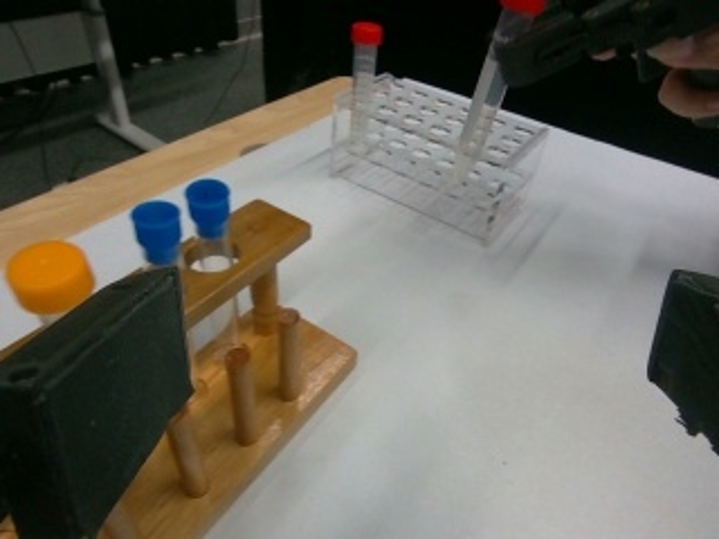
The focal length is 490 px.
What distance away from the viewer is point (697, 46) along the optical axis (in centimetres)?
23.0

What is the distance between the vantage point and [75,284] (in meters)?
0.143

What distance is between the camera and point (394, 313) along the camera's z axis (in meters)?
0.314

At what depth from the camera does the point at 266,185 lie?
41.7cm

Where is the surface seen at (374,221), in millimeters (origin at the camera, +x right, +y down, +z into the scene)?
(12, -38, 389)

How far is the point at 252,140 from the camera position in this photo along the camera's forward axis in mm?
521

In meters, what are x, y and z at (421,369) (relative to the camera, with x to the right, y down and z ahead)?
(0.036, 0.058, 0.281)

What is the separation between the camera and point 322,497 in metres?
0.221

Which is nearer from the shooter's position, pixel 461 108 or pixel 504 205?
pixel 504 205

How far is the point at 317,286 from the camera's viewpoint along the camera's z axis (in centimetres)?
32.7

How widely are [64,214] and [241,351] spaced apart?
0.292 metres

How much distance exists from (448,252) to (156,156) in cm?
30.5

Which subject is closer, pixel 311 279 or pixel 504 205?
pixel 311 279

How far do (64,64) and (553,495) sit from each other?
1813 millimetres

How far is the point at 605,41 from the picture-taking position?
231 millimetres

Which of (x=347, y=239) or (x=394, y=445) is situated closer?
(x=394, y=445)

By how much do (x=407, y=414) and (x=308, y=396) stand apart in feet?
0.177
